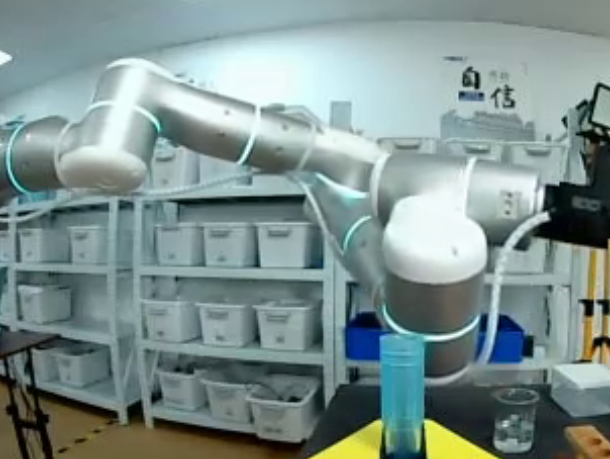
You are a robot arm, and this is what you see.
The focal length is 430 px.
From the lens, the point at (x=241, y=298) is about two hundred sixty-three centimetres away.
The point at (x=196, y=298) has a depth from the camera of two hundred seventy-two centimetres.
From where the picture was taken, the point at (x=520, y=102) is about two hundred thirty-six centimetres away.
Depth-wise, the point at (x=180, y=342) exceeds the point at (x=425, y=306) by one hundred eighty-nine centimetres.
From where the picture was taken, the point at (x=261, y=15) is about two hundred sixty-eight centimetres away.
The point at (x=77, y=399) appears at a camera distance of two hundred forty-seven centimetres.
